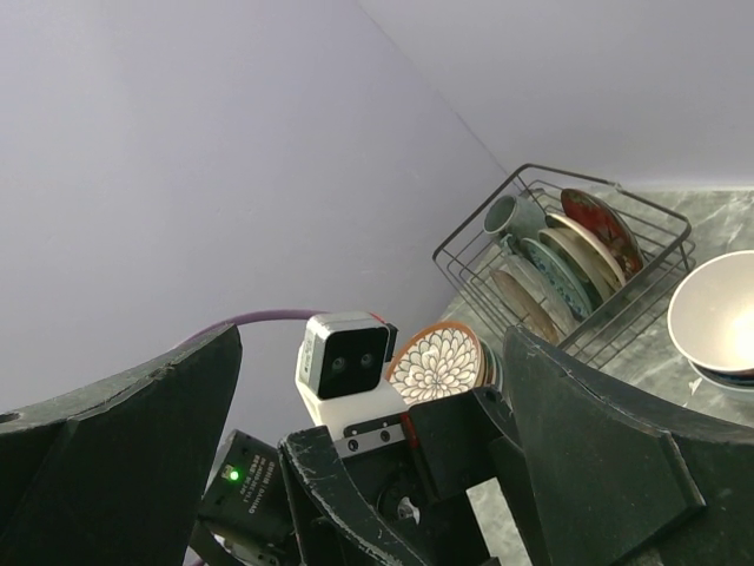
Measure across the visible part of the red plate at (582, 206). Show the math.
Physical span: about 3.8 cm
Edges: (596, 235), (618, 214)
Span in the image = sqrt((618 - 596)^2 + (235 - 214)^2) = 30 px
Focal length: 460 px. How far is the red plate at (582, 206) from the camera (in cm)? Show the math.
Distance = focal length * physical span / span in the image = 460 * 3.8 / 30 = 58.3 cm
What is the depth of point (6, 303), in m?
0.685
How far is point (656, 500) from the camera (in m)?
0.065
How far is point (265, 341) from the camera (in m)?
0.851
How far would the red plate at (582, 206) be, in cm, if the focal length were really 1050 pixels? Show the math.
Distance = focal length * physical span / span in the image = 1050 * 3.8 / 30 = 133.0 cm
